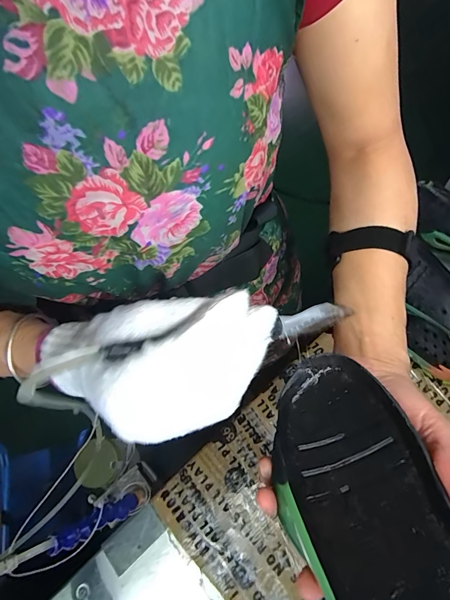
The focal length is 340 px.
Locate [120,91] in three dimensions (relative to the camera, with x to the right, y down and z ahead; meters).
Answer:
(-0.045, -0.089, 0.146)

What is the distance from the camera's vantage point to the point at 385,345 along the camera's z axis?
0.887 feet

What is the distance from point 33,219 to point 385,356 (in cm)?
25.6

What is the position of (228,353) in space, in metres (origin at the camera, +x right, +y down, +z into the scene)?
(0.002, 0.032, 0.206)

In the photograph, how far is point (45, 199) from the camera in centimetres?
16.9

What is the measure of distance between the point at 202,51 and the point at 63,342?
0.615 feet

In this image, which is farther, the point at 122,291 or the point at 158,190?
the point at 122,291

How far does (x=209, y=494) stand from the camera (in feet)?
1.646

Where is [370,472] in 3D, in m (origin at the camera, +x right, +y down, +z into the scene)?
(0.088, 0.105, 0.207)

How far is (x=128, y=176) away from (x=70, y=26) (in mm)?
60

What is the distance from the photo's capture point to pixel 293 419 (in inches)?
9.76

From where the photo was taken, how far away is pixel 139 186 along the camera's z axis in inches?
7.01

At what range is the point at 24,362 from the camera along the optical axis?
0.268 metres

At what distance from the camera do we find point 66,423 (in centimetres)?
113.3

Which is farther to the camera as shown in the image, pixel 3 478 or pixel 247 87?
pixel 3 478

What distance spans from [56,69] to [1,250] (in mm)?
103

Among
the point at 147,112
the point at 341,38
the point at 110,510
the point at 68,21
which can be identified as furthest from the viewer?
the point at 110,510

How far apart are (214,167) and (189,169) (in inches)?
0.60

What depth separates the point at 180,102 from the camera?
15.8 cm

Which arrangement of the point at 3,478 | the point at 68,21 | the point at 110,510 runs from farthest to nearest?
the point at 3,478
the point at 110,510
the point at 68,21

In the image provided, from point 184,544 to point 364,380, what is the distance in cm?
41.0

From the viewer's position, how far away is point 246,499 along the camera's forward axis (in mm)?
499
